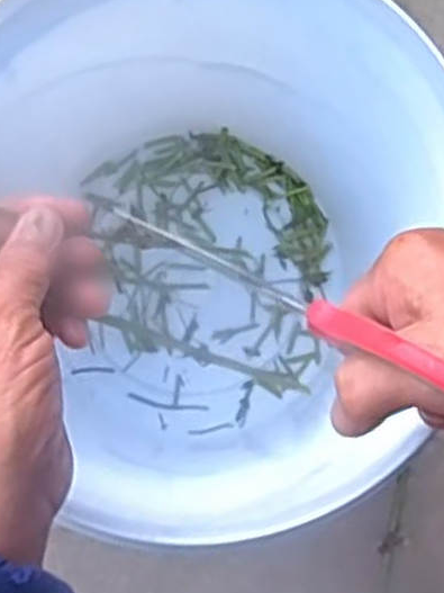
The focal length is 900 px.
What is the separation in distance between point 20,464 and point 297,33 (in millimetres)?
328

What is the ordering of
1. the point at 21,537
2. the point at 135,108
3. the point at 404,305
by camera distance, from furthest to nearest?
1. the point at 135,108
2. the point at 404,305
3. the point at 21,537

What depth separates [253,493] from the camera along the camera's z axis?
2.604 feet

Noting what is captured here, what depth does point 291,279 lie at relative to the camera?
2.560 ft

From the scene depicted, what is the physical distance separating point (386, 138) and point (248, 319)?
0.247m

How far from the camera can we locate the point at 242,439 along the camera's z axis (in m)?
0.786

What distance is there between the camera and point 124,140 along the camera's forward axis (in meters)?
0.793

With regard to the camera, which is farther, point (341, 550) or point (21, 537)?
point (341, 550)

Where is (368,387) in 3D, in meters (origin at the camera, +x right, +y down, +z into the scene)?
(0.054, 0.032, 0.346)

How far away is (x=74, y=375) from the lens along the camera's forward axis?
2.558ft

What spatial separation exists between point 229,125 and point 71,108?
139mm

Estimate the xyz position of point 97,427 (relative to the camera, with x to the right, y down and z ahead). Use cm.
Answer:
(-10.6, 10.8, 78.6)

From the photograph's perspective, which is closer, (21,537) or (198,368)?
(21,537)

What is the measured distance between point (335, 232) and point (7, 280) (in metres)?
0.481

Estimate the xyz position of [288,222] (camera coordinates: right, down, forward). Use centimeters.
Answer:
(5.8, -6.6, 78.8)

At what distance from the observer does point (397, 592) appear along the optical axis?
0.778 m

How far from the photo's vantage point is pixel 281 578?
0.789 metres

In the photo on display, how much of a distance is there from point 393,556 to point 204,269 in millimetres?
276

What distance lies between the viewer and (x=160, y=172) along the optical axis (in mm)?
791

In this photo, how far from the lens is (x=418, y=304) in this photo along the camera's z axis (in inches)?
13.66

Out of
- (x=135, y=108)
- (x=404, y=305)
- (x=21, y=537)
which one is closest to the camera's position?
(x=21, y=537)

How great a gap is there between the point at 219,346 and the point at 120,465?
0.130m

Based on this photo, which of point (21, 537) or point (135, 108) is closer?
point (21, 537)
